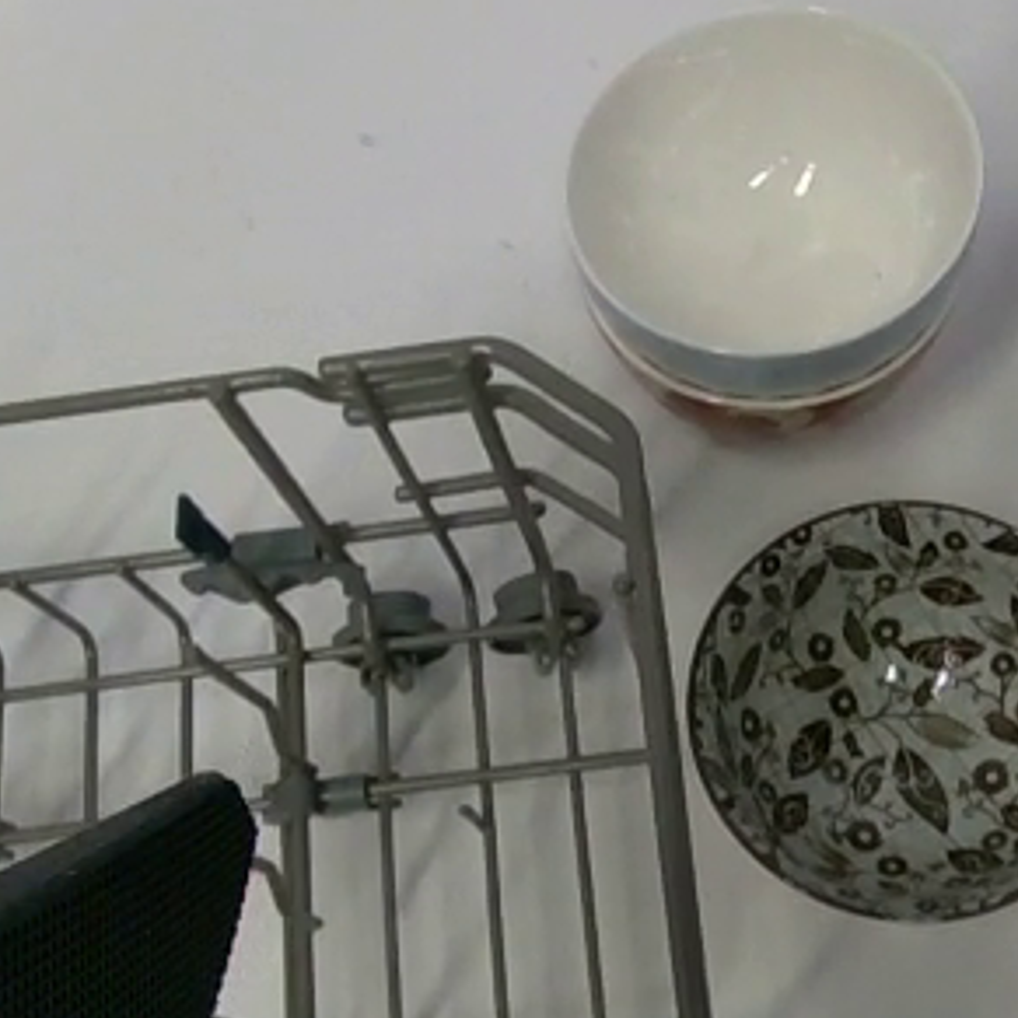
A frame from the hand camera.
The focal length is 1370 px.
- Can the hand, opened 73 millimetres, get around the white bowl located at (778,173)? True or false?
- False
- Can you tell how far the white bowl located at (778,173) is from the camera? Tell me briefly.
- 440 millimetres from the camera.
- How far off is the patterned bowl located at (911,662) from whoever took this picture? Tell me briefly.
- 411 millimetres, roughly.
